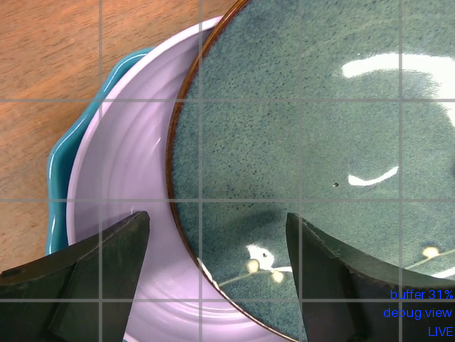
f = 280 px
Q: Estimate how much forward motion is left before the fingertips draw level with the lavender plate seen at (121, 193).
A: 5 mm
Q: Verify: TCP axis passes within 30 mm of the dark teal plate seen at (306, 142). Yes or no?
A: No
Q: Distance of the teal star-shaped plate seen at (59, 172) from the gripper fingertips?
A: 77 mm
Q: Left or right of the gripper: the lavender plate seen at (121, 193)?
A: Left
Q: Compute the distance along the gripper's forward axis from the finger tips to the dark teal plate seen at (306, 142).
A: 25 mm
